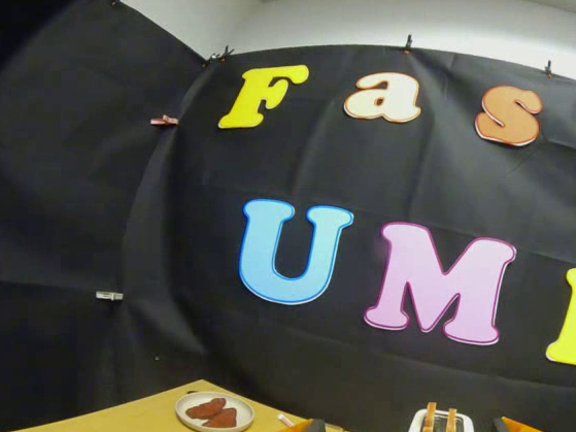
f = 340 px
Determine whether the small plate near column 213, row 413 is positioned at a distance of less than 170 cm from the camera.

Yep

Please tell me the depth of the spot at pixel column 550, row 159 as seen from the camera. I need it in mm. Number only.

701

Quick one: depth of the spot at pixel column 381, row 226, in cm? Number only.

85.6

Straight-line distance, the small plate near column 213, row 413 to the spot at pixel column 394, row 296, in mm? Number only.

583

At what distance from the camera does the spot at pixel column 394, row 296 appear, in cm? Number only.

78.6

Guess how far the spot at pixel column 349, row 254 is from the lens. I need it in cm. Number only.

87.4

